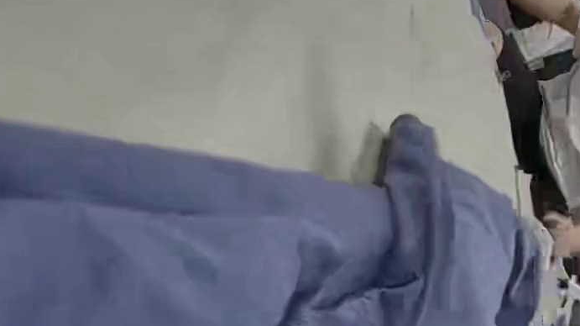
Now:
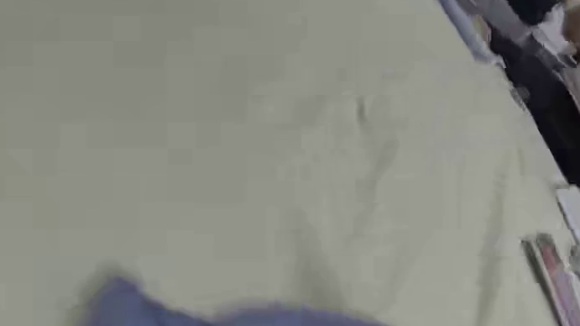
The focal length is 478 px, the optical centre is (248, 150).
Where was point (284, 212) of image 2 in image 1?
[361, 78]
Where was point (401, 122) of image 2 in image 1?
[433, 51]
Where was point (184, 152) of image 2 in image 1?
out of view
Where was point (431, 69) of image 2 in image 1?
[452, 20]
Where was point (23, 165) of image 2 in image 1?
out of view
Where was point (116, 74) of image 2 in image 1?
out of view
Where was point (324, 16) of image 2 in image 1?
out of view
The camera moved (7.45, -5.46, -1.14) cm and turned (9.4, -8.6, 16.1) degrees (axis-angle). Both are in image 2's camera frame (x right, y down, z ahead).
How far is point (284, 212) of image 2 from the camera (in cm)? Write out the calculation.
Same point in image 1: (361, 78)
Lens distortion: small
Without the rotation = (361, 78) rotated by (-9.4, 8.6, -16.1) degrees = (422, 115)
Parallax in x = 422 − 284 = 138 px
Pixels from centre = 422 − 248 = 174 px
Depth = (focal length × move right − pixels from centre × move ahead) / parallax = (478 × 7.45 − 174 × (-1.14)) / 138 = (3561.1 − (-198.36)) / 138 = 3759.46 / 138 = 27.2 cm
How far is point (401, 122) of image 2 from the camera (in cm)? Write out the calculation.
Same point in image 1: (433, 51)
Lens distortion: too large to triangulate
Estimated depth ≈ 42.3 cm
